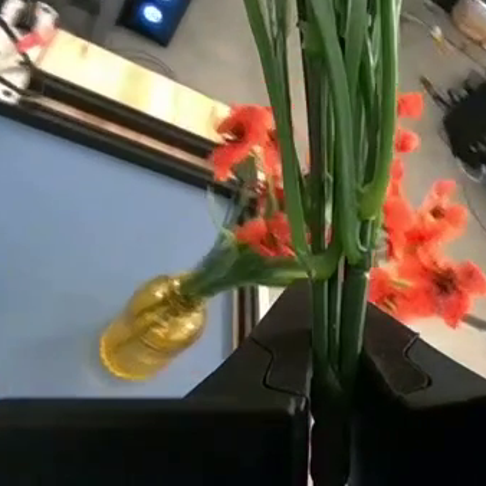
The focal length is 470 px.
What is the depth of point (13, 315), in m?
0.397
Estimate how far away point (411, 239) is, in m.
0.226
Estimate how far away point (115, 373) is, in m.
0.410
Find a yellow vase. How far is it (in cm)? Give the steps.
Pixel: (157, 327)
Opposite edges: (127, 303), (174, 356)
Size in the image = sqrt((174 - 127)^2 + (356 - 303)^2) = 71 px
True size: about 5.6 cm
Distance from the camera = focal length * true size / size in the image = 470 * 5.6 / 71 = 37.1 cm
